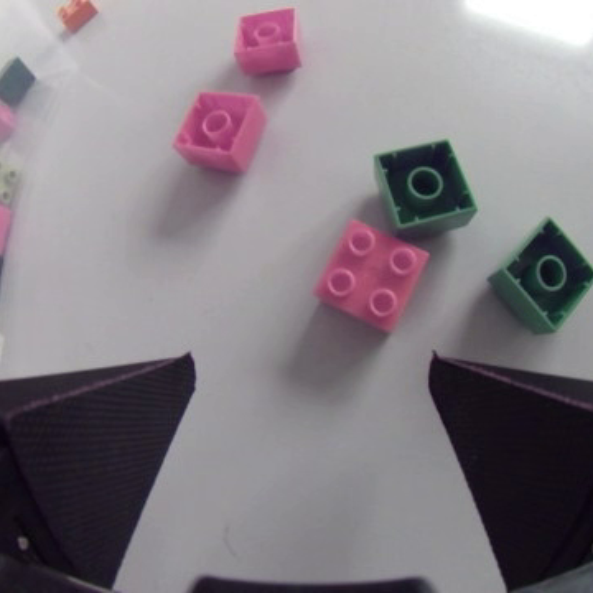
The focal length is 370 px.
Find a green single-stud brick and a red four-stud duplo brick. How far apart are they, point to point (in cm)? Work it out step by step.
Green single-stud brick: at (425, 183), depth ~ 13.8 cm
Red four-stud duplo brick: at (374, 275), depth ~ 12.9 cm
Offset across the image ~ 4.2 cm
Depth offset = 13.8 - 12.9 = 0.9 cm
Total distance = sqrt(offset across the image**2 + depth offset**2) = sqrt(4.2**2 + 0.9**2) = 4.3 cm
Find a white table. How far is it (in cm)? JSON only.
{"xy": [294, 478], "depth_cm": 13.6}
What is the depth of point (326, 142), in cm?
16.6
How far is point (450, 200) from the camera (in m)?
0.136
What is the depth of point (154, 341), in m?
0.159
